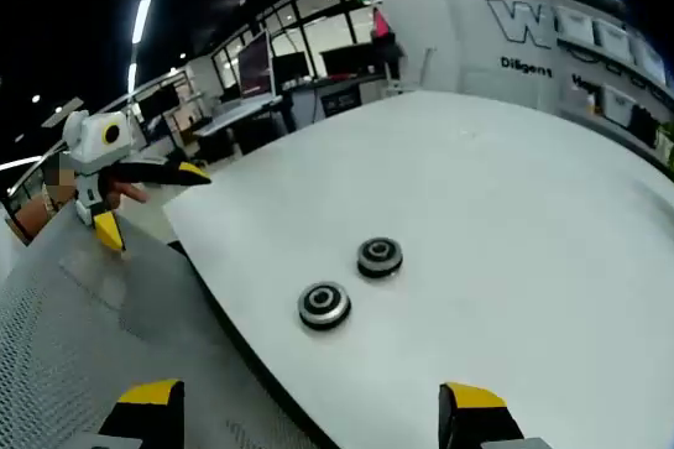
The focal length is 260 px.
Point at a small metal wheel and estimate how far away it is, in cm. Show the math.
Pixel: (324, 303)
Edges: (298, 306), (350, 306)
Span in pixels = 350 - 298 = 52 px
Real span ~ 4.4 cm
Depth = focal length * real span / span in pixels = 260 * 4.4 / 52 = 22.0 cm
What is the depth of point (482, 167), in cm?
34.9
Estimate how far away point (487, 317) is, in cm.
17.6
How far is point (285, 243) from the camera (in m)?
0.319
